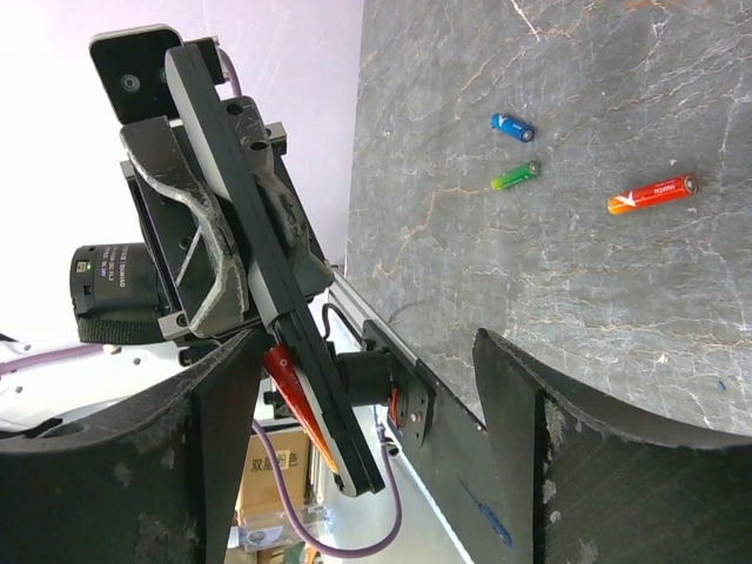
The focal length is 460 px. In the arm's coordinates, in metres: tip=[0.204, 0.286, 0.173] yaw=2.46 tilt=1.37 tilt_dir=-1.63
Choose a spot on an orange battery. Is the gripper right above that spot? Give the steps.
Orange battery: at (277, 361)
Where the gripper would land: (367, 338)
Offset right in the image ≈ -0.002 m
Offset up in the image ≈ -0.005 m
Image right, in the arm's axes = (cos(yaw), sin(yaw)) = (cos(2.46), sin(2.46)) = (-0.777, 0.630)
Image up, in the arm's axes = (-sin(yaw), cos(yaw)) = (-0.630, -0.777)
Move = offset right × image right + offset up × image up = -0.002 × (-0.777, 0.630) + (-0.005) × (-0.630, -0.777) = (0.005, 0.003) m
New position = tip + move = (0.204, 0.286) + (0.005, 0.003) = (0.209, 0.289) m
Length of the move = √(0.005² + 0.003²) = 0.006 m
Lined up (within 0.02 m)? 0.006 < 0.02, so yes
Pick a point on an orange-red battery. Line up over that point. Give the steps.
Orange-red battery: at (683, 187)
Where the gripper would land: (367, 338)
Offset right in the image ≈ -0.001 m
Offset up in the image ≈ 0.062 m
Image right, in the arm's axes = (cos(yaw), sin(yaw)) = (cos(2.46), sin(2.46)) = (-0.777, 0.630)
Image up, in the arm's axes = (-sin(yaw), cos(yaw)) = (-0.630, -0.777)
Move = offset right × image right + offset up × image up = -0.001 × (-0.777, 0.630) + 0.062 × (-0.630, -0.777) = (-0.038, -0.049) m
New position = tip + move = (0.204, 0.286) + (-0.038, -0.049) = (0.166, 0.237) m
Length of the move = √((-0.038)² + (-0.049)²) = 0.062 m
Lined up to begin with (within 0.02 m)? 0.062 ≥ 0.02, so no
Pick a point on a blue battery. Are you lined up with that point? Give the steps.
Blue battery: at (510, 126)
Where the gripper would land: (367, 338)
Offset right in the image ≈ -0.122 m, after correcting for the viewing angle (in raw pixels, the point is right of the landing spot)
Offset up in the image ≈ 0.134 m
Image right, in the arm's axes = (cos(yaw), sin(yaw)) = (cos(2.46), sin(2.46)) = (-0.777, 0.630)
Image up, in the arm's axes = (-sin(yaw), cos(yaw)) = (-0.630, -0.777)
Move = offset right × image right + offset up × image up = -0.122 × (-0.777, 0.630) + 0.134 × (-0.630, -0.777) = (0.010, -0.181) m
New position = tip + move = (0.204, 0.286) + (0.010, -0.181) = (0.214, 0.105) m
Length of the move = √(0.010² + (-0.181)²) = 0.181 m
Lined up (within 0.02 m)? 0.181 ≥ 0.02, so no
